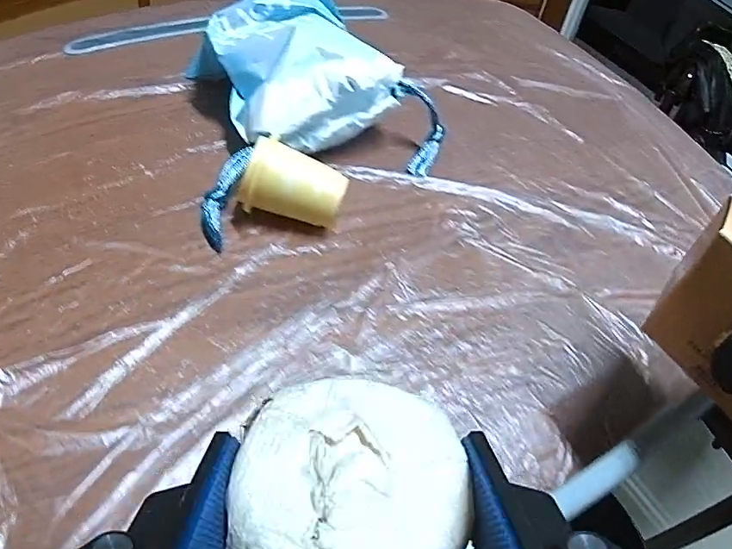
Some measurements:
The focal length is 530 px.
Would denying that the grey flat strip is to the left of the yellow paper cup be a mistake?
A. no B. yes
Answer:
B
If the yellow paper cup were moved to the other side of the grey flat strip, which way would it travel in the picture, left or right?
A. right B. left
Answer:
B
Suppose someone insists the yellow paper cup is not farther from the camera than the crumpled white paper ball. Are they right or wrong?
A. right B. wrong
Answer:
B
